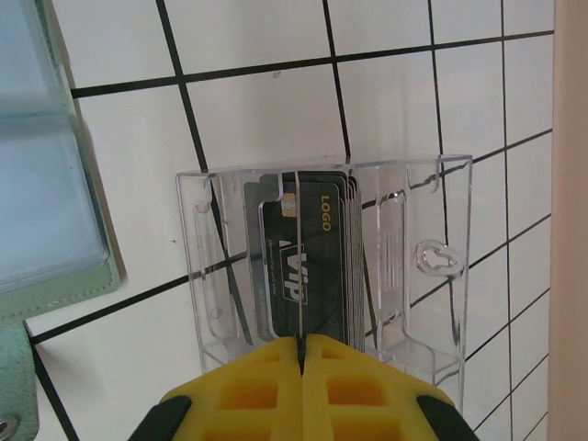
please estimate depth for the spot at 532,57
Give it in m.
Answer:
0.354 metres.
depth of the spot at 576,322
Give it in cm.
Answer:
46.6 centimetres.
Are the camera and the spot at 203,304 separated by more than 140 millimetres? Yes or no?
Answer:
Yes.
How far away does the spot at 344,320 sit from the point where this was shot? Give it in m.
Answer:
0.158 metres.
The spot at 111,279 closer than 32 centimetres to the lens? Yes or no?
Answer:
Yes.
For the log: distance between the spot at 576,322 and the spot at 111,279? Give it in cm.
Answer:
54.9 centimetres.
